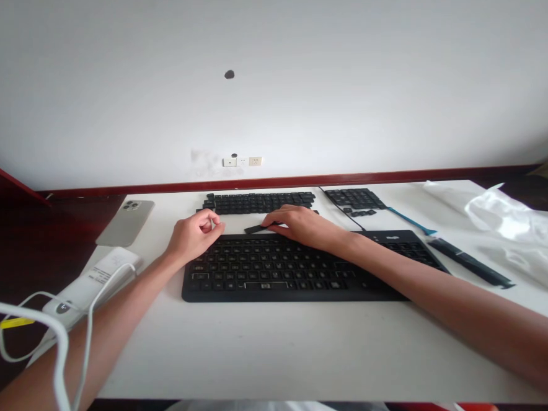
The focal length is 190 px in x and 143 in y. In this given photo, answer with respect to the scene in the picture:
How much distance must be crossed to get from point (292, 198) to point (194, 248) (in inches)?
11.15

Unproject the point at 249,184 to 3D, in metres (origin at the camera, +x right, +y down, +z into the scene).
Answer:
(-0.201, -0.221, 1.545)

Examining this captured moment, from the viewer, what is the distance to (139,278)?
25.5 centimetres

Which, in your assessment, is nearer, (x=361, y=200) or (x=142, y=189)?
(x=361, y=200)

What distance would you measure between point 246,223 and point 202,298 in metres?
0.199

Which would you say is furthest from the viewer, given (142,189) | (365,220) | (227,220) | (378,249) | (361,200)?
(142,189)

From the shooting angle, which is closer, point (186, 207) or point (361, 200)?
point (186, 207)

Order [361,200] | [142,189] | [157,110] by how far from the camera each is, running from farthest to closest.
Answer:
1. [142,189]
2. [157,110]
3. [361,200]

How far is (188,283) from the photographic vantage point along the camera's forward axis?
296 mm

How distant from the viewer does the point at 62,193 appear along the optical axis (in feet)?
4.163

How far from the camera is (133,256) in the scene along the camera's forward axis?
30.0 centimetres

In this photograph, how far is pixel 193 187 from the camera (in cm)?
132.5

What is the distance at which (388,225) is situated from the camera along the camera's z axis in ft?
1.528

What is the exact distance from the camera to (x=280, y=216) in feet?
1.179

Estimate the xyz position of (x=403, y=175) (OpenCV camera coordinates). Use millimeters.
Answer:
(897, -295, 1683)

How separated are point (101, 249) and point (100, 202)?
4.991 ft

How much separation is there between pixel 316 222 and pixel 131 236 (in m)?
0.373

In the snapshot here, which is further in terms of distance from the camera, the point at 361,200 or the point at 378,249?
the point at 361,200

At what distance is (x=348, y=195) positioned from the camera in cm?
52.5

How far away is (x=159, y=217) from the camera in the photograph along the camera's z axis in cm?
40.0

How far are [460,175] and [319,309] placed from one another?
194.9 centimetres

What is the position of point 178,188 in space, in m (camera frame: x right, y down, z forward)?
(-0.714, -0.170, 1.315)

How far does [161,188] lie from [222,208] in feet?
3.941
